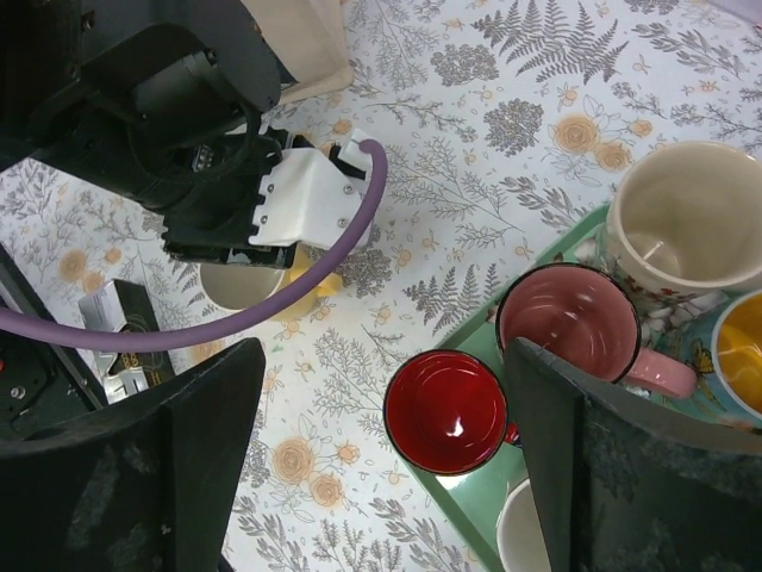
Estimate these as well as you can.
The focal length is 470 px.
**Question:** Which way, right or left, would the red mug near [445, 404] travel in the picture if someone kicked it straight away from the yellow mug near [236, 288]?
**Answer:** right

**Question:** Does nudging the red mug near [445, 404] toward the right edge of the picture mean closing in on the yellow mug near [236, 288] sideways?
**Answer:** no

